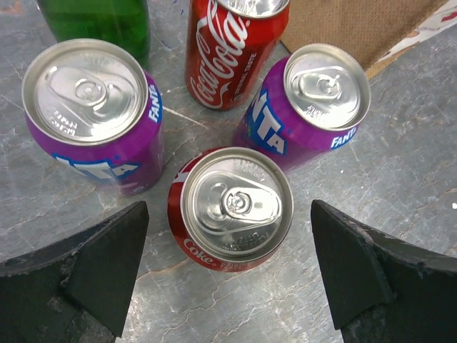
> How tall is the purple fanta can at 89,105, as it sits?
It stands 11.3 cm high.
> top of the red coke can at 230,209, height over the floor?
It reaches 11.0 cm.
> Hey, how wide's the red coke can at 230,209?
It measures about 6.3 cm.
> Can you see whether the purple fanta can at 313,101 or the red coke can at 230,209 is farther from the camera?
It's the purple fanta can.
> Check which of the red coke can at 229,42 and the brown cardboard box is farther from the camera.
Probably the brown cardboard box.
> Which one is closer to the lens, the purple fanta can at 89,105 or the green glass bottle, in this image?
The purple fanta can is the nearer one.
